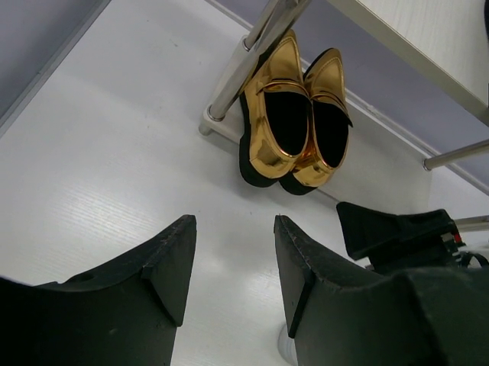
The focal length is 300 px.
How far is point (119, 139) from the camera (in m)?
0.473
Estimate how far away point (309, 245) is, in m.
0.099
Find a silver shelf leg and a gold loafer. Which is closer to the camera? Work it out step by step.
Silver shelf leg: pixel (280, 14), depth ~ 27.1 cm
Gold loafer: pixel (273, 99), depth ~ 43.1 cm
Comparison: 27.1 < 43.1
Answer: silver shelf leg
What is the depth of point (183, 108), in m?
0.528
